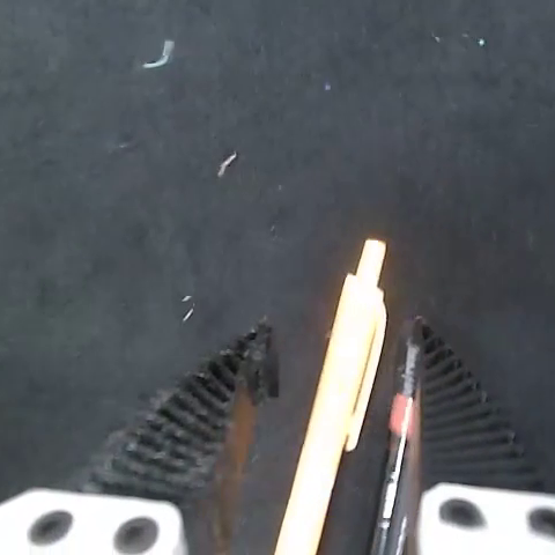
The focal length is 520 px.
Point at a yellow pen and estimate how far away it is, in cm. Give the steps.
Location: (340, 394)
Endpoints: (315, 394), (367, 407)
Size in the image = √((367 − 315)² + (407 − 394)²) = 54 px
Real size ≈ 1.6 cm
Depth = focal length × real size / size in the image = 520 × 1.6 / 54 = 15.4 cm
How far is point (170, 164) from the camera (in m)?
0.139
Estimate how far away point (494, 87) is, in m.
0.134
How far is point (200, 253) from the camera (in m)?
0.143
